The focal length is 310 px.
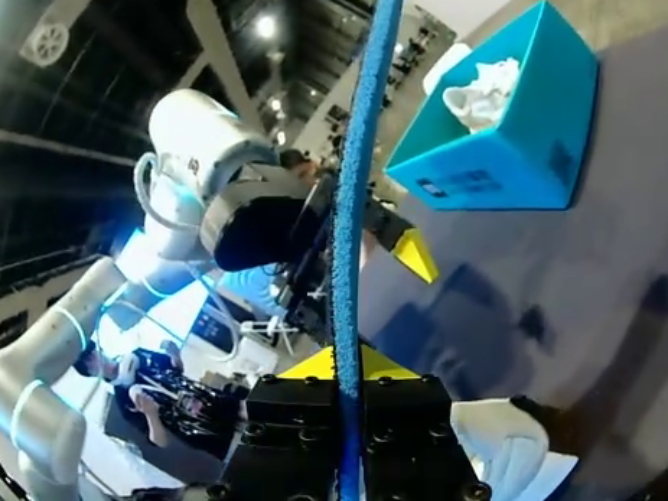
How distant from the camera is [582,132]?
0.272 metres

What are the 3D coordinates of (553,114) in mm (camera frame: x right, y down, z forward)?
(255, -156, 260)

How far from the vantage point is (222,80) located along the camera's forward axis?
234.51 inches

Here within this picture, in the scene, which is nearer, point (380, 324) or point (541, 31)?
point (541, 31)

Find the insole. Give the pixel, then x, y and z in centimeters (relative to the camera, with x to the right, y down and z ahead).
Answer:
(357, 212), at (0.6, -0.9, 7.6)

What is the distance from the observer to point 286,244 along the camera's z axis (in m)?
0.251

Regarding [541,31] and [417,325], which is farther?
[417,325]

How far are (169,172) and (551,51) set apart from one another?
50.6 cm

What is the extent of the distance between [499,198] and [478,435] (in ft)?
1.097

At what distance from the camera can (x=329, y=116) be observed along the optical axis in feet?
22.579

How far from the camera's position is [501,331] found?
30.0cm

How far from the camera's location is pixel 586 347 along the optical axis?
7.37 inches

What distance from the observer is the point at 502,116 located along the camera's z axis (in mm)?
250

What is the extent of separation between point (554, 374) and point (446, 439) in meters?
0.230

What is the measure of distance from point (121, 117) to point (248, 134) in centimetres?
601.7

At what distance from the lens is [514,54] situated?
38.8 cm

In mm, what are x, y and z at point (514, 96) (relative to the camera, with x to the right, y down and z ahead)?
(188, -161, 248)

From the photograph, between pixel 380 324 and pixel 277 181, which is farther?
pixel 380 324
